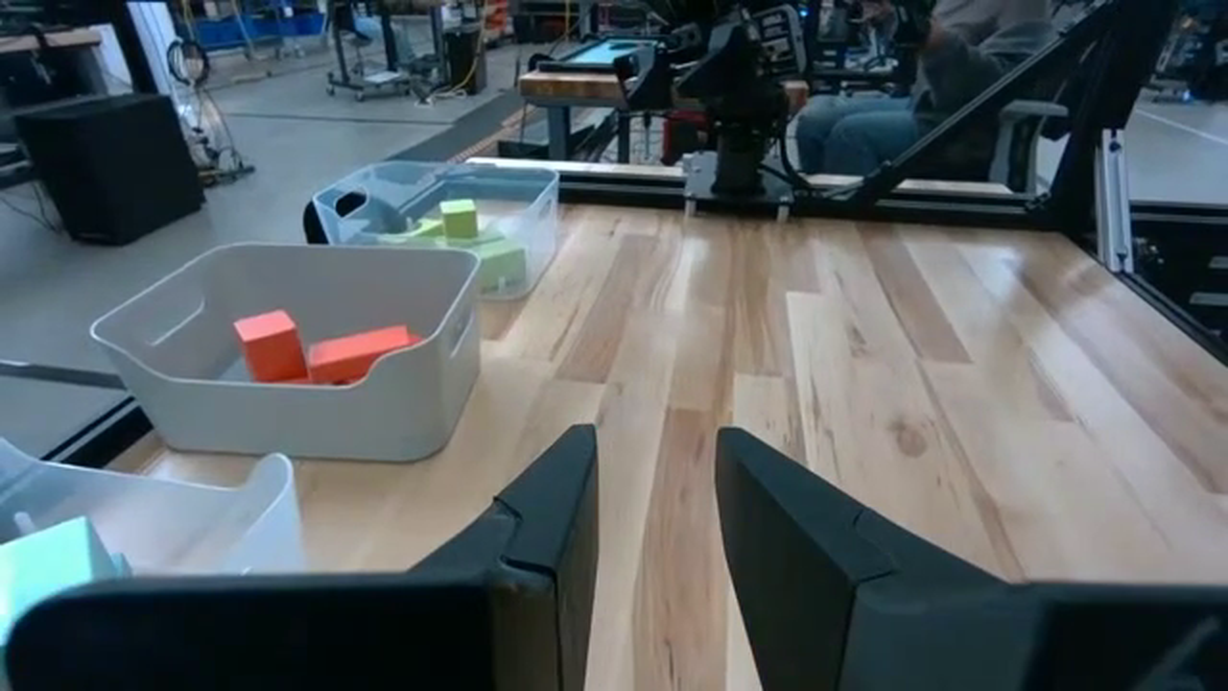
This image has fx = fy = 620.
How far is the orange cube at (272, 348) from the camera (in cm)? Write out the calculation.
Physical span ≈ 3.0 cm
Edges: (245, 356), (298, 341)
Span in the image = sqrt((298 - 245)^2 + (356 - 341)^2) = 55 px
Depth = focal length * physical span / span in the image = 620 * 3.0 / 55 = 33.8 cm
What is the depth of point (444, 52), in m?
4.656
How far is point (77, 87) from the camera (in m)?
2.880
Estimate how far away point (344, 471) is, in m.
0.355
